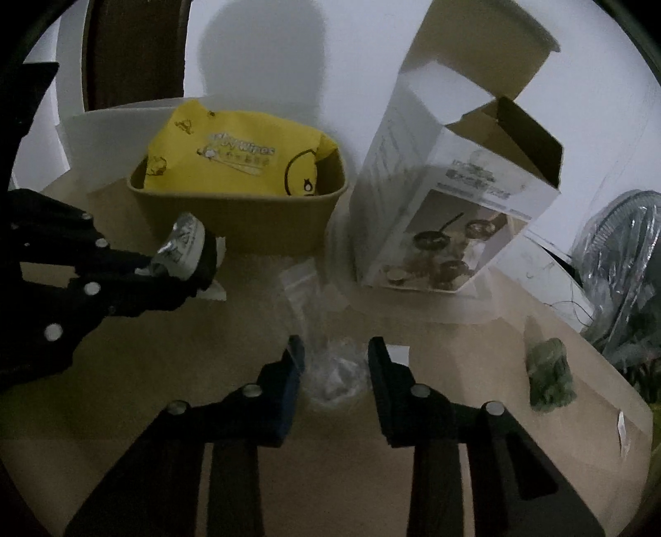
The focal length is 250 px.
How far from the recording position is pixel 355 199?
203mm

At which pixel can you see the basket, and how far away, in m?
(247, 223), 0.152 m

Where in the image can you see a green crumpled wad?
(552,374)

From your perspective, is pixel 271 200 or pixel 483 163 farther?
pixel 271 200

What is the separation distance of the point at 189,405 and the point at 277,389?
1.26 inches

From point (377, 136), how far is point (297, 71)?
12.23 inches

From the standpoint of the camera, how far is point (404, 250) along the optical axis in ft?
0.481

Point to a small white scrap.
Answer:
(622,430)

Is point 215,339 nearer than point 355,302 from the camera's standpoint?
Yes

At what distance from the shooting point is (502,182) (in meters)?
0.096

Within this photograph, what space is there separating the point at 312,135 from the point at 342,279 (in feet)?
0.368

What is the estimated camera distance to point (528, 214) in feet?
0.367

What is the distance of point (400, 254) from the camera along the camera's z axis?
150mm

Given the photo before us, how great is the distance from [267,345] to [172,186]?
11.8 centimetres

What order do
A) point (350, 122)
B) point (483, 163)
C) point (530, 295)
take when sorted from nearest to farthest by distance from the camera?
point (483, 163) < point (530, 295) < point (350, 122)

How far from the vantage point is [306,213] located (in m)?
0.155

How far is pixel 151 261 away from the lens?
0.315ft

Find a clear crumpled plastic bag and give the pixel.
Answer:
(337, 374)

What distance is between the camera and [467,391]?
146mm

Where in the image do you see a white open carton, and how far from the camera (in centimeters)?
(446, 215), 12.0 centimeters

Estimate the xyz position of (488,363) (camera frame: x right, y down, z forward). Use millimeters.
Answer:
(120, 68, 162)

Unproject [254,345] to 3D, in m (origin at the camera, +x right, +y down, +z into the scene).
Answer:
(-0.047, 0.041, 0.140)
